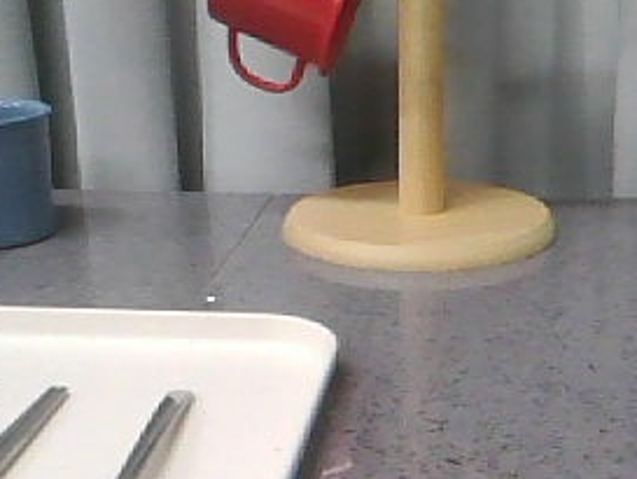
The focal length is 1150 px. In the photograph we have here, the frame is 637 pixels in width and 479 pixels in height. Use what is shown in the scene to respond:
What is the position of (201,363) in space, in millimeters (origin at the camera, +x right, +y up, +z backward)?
(-45, -49, -455)

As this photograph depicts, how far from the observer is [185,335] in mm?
473

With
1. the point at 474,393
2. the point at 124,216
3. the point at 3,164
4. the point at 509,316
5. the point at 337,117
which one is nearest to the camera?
the point at 474,393

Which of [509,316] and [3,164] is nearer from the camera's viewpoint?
[509,316]

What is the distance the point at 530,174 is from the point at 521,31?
0.285 ft

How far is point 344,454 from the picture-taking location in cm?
37.9

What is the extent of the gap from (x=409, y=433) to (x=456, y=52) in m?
0.353

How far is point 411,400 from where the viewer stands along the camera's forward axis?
0.418 meters

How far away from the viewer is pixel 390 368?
448mm

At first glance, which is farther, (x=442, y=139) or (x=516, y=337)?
(x=442, y=139)

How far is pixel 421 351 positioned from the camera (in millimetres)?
464

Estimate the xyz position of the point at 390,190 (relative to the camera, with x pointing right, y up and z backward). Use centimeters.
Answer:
(4.3, 2.9, -67.7)

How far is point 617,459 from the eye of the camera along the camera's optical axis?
1.201 feet

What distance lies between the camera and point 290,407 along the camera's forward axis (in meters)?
0.411

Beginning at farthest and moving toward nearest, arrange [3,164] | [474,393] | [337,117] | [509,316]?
[337,117] > [3,164] > [509,316] > [474,393]

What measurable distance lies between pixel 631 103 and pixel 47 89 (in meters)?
0.362

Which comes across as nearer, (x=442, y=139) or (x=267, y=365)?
(x=267, y=365)

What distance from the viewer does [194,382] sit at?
1.437ft

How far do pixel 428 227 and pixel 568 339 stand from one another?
5.72 inches

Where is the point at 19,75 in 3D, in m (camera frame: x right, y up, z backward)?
(-0.180, 0.098, -0.735)

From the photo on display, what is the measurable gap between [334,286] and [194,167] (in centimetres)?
23.3

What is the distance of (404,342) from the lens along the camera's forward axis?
1.561ft

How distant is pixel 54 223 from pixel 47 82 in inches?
5.36
